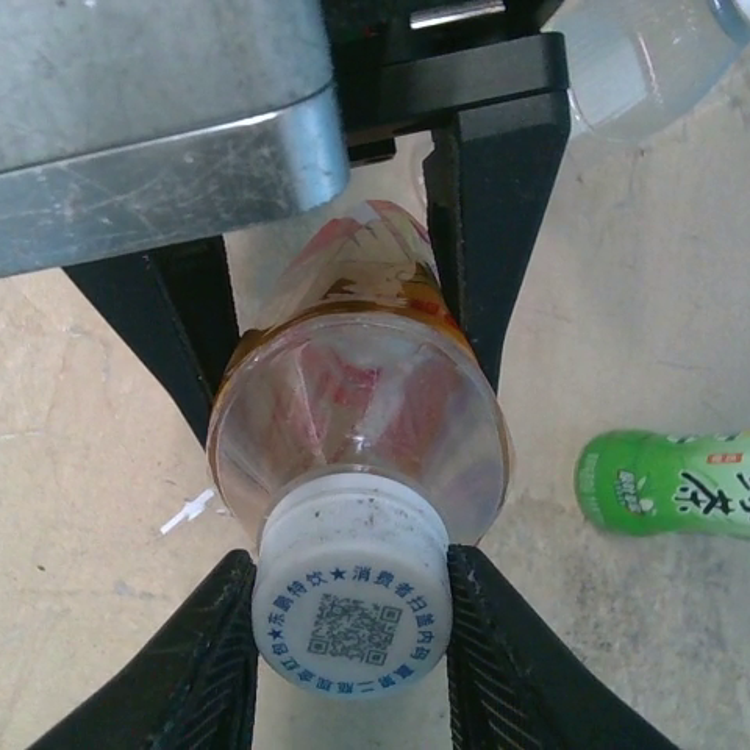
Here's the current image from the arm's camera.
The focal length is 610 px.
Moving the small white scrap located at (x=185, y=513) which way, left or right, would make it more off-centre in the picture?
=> Left.
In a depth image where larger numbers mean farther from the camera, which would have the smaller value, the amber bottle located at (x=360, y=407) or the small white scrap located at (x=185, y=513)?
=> The amber bottle.
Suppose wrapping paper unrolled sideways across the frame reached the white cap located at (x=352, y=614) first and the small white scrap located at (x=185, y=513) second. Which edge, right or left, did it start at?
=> Right.
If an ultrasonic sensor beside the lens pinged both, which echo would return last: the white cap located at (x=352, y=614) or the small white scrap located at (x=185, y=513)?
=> The small white scrap.
